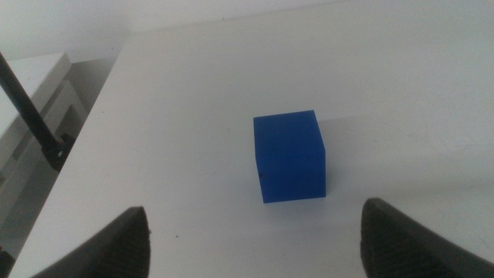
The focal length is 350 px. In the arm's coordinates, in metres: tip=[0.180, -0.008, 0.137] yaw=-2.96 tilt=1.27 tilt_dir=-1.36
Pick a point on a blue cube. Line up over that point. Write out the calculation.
Blue cube: at (289, 157)
Where the gripper would land: below the picture
Gap right in the picture ≈ 0.019 m
Gap up in the picture ≈ 0.100 m
Picture right, in the arm's axes = (cos(yaw), sin(yaw)) = (cos(-2.96), sin(-2.96)) = (-0.984, -0.181)
Picture up, in the arm's axes = (-sin(yaw), cos(yaw)) = (0.181, -0.984)
Move = gap right * picture right + gap up * picture up = 0.019 * (-0.984, -0.181) + 0.100 * (0.181, -0.984) = (-0.001, -0.102) m
Target = tip + move = (0.180, -0.008) + (-0.001, -0.102) = (0.179, -0.110) m
Length of the move = sqrt((-0.001)^2 + (-0.102)^2) = 0.102 m
Already lined up (within 0.02 m)? 0.102 >= 0.02, so no
